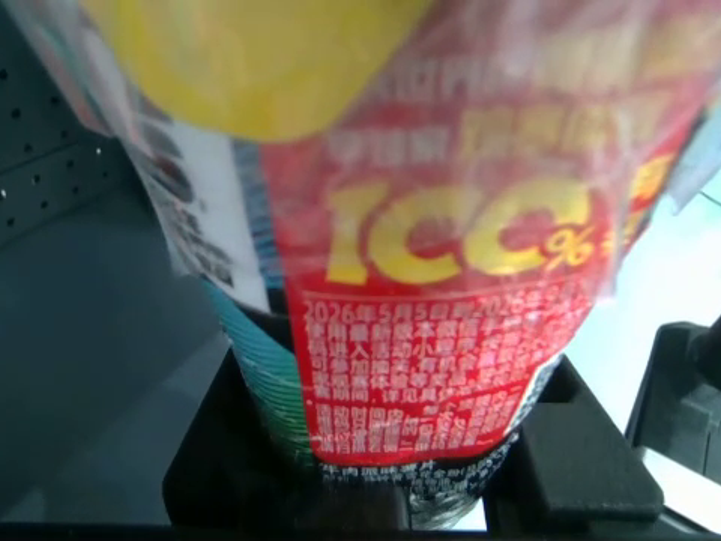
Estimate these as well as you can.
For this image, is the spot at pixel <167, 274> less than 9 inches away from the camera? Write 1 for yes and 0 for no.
0

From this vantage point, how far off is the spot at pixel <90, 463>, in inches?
Around 9.1 inches

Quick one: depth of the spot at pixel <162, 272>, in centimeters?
Around 31.7 centimeters

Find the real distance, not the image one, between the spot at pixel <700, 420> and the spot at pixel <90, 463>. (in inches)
Around 19.0 inches

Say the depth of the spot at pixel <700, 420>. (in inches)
Around 17.4 inches

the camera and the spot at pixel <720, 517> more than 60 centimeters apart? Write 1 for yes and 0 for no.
0

